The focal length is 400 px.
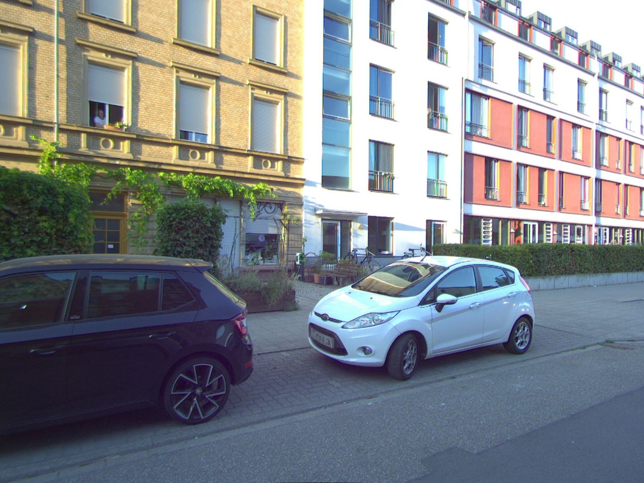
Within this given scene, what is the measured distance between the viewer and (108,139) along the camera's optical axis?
13.4 m

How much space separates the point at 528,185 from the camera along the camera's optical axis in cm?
2610

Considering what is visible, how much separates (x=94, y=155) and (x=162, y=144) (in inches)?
87.3

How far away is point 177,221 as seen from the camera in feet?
25.7

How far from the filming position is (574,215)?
29.2 m

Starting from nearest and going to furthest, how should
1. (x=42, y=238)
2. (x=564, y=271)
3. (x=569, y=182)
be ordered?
(x=42, y=238)
(x=564, y=271)
(x=569, y=182)

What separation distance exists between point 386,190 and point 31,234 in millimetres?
15493

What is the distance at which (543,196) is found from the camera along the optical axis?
2710 cm

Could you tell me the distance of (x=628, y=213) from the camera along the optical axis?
33796 mm

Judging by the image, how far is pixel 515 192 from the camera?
2596 centimetres

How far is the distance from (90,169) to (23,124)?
2121mm

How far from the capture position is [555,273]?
49.6 feet

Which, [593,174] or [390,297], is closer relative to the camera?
[390,297]

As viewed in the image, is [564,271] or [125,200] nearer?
[125,200]

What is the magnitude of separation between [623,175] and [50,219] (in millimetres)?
40318

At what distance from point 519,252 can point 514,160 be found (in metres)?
13.6

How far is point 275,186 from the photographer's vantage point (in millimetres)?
16649

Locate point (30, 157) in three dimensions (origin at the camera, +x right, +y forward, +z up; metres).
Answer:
(-9.02, 12.29, 2.48)

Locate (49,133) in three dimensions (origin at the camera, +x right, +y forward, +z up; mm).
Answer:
(-8615, 12563, 3268)

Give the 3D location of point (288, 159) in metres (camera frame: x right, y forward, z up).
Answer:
(-1.41, 16.94, 3.37)

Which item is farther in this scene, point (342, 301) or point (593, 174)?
point (593, 174)

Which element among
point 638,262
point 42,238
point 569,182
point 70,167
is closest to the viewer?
point 42,238

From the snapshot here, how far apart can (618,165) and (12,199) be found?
3988 cm
